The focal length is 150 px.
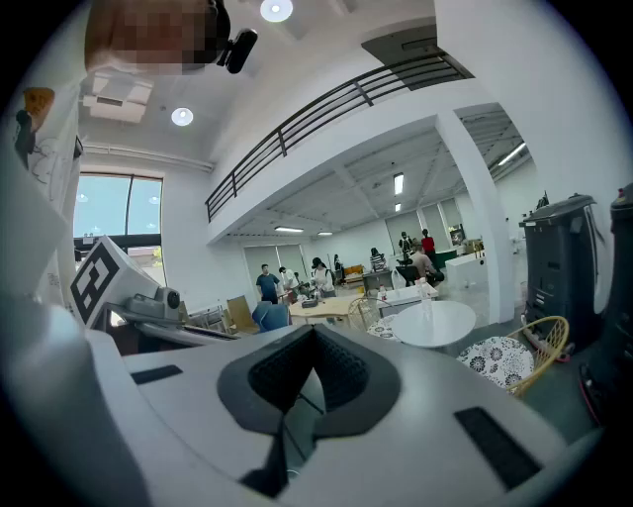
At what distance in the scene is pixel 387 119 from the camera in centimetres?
125.2

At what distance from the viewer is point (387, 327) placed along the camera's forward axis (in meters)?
1.11

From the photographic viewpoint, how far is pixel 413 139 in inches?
67.15

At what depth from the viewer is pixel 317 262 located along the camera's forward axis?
9.891 feet

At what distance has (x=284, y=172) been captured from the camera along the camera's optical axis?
198.1 cm

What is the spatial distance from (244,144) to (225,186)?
3.440 feet

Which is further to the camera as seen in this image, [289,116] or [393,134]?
[289,116]

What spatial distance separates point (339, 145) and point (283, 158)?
0.87 meters

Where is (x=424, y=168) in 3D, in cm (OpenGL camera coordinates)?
(239.0, 183.3, -262.9)

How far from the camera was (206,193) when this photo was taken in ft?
11.03

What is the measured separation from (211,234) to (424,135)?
463.9 cm

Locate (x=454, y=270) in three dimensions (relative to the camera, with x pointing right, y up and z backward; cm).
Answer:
(303.3, -42.3, -258.8)

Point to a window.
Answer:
(119, 210)

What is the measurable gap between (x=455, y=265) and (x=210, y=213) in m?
5.94

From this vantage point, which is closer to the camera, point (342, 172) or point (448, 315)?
point (448, 315)

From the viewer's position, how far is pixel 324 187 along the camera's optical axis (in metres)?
2.66

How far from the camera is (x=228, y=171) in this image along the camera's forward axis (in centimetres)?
287.7

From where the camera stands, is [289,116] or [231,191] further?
[231,191]
